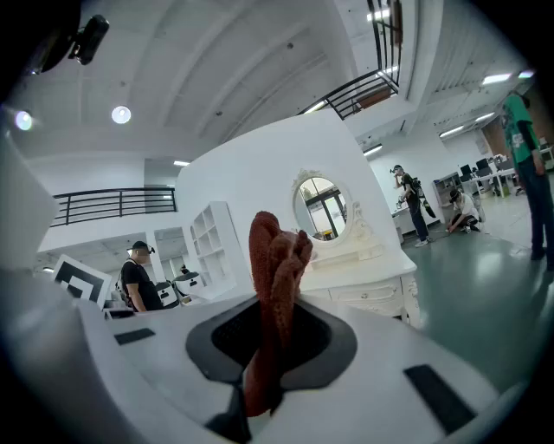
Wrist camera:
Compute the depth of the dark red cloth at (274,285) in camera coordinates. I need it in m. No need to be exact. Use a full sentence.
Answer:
From the lens, the dark red cloth at (274,285) is about 0.09 meters away.
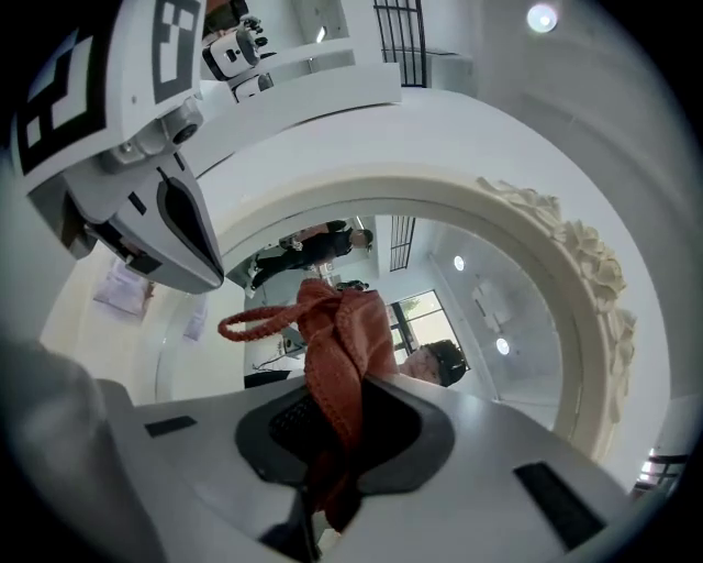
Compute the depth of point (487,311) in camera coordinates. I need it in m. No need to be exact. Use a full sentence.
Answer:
From the lens, point (487,311) is about 4.51 meters away.
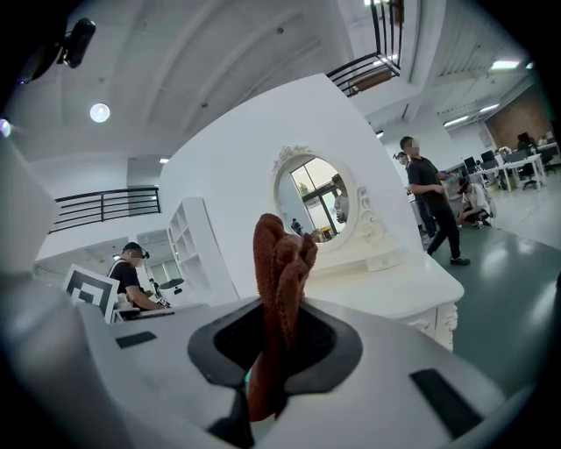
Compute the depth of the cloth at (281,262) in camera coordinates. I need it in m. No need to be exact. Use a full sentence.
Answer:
From the lens, the cloth at (281,262) is about 0.10 meters away.
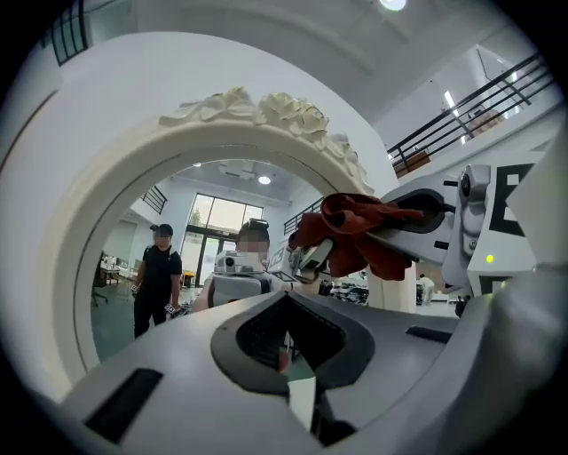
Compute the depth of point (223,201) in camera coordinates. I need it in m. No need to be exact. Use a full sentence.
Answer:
From the lens, point (223,201) is about 6.16 meters away.
